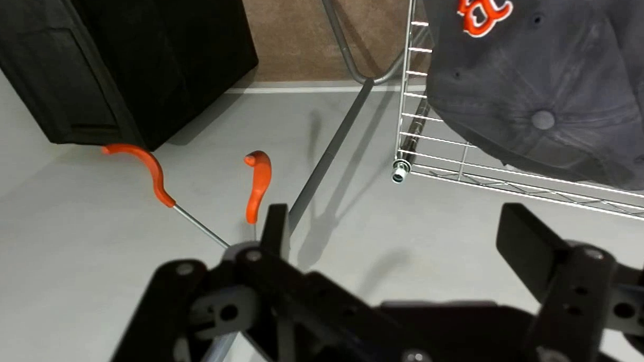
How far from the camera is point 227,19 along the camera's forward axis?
5.016ft

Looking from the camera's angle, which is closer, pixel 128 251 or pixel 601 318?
pixel 601 318

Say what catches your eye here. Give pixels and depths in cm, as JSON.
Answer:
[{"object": "grey cap", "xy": [534, 88], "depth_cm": 26.6}]

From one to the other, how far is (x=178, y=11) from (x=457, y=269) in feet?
3.838

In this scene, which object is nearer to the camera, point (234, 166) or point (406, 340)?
point (406, 340)

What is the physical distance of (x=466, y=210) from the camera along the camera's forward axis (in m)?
0.929

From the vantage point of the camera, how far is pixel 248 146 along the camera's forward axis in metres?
1.395

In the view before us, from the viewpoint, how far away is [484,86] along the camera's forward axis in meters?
0.286

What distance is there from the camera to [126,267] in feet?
3.307

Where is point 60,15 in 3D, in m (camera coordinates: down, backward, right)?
(-0.451, -1.066, -0.713)

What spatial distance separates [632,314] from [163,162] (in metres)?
1.472

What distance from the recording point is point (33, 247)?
3.788 feet

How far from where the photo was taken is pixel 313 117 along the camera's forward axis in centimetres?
147.2

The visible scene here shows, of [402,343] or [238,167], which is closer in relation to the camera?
[402,343]

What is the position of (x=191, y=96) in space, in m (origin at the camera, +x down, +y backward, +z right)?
(-0.302, -1.387, -0.464)

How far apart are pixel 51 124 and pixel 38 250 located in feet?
1.567

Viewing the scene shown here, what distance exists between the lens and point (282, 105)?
1614 mm

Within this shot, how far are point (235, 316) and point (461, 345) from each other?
6.4cm
